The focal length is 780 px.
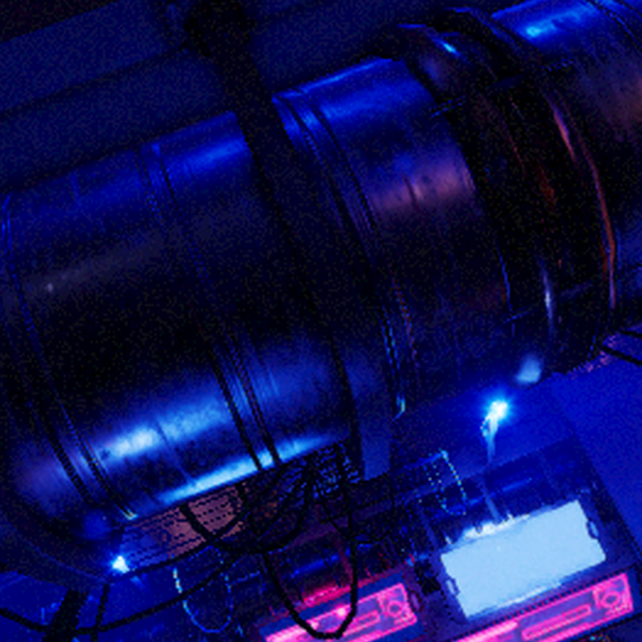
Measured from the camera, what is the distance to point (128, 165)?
3413 millimetres

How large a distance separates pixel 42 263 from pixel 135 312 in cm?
45

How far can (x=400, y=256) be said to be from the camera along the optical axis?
3.20 metres

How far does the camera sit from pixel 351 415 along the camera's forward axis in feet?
10.8

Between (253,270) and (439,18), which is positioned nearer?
(253,270)

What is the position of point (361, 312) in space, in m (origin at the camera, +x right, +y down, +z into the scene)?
(0.14, -0.03, 2.94)

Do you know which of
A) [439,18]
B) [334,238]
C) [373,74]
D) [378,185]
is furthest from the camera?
[439,18]

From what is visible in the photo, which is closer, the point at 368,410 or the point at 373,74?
the point at 368,410

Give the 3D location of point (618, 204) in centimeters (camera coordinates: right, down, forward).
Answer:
(122, -49, 334)

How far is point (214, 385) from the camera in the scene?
3174 mm

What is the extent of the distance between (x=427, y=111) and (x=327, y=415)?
4.49 feet

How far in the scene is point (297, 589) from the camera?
57.2ft

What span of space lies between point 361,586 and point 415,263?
14.7 metres

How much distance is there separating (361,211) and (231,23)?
3.29ft

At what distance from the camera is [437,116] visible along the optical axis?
10.9 feet

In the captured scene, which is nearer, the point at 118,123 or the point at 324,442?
the point at 324,442

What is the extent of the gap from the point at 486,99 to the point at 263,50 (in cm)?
129

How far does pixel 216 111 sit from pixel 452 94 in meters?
1.44

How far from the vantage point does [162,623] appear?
17.4m

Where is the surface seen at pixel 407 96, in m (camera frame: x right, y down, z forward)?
(0.36, -0.96, 3.36)

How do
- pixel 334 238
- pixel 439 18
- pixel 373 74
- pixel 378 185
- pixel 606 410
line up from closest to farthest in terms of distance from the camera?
1. pixel 334 238
2. pixel 378 185
3. pixel 373 74
4. pixel 439 18
5. pixel 606 410

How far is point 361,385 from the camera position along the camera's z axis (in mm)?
3037

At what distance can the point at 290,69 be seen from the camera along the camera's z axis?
4.14m
